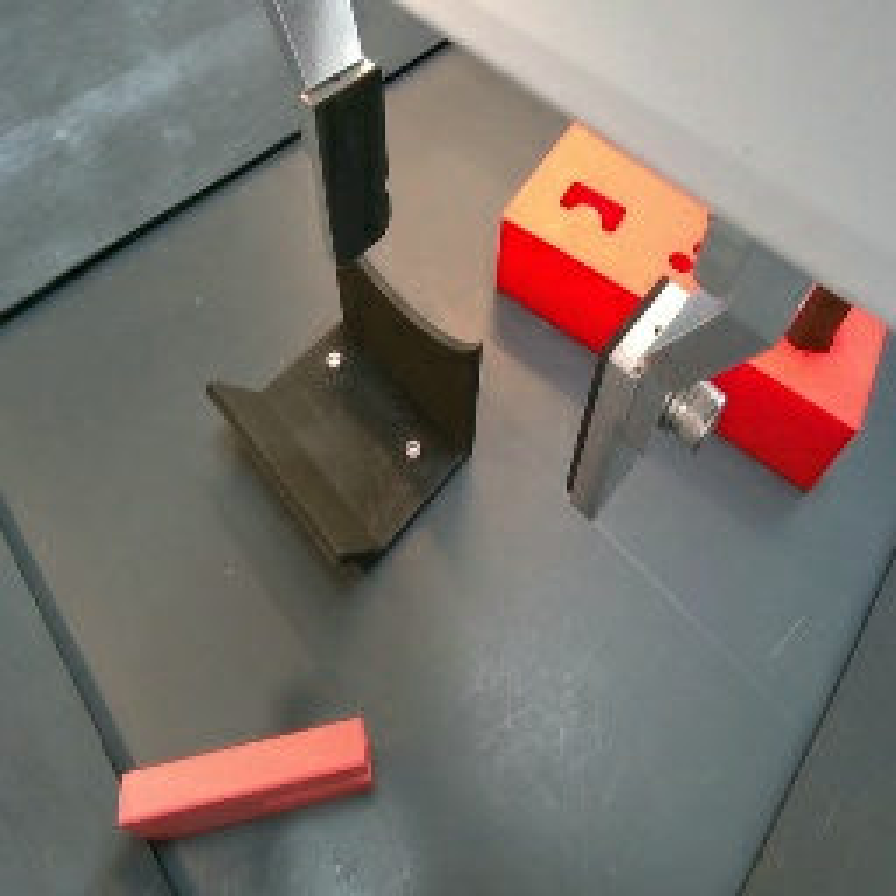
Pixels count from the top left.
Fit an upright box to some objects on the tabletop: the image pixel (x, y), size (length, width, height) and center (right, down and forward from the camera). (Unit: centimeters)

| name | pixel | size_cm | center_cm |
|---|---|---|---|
| red rectangular block | [274, 775] | [10.1, 1.7, 4.0] | [-8.4, 11.3, 23.9] |
| black plastic holder | [376, 418] | [11.7, 10.5, 6.1] | [-6.2, -1.7, 31.7] |

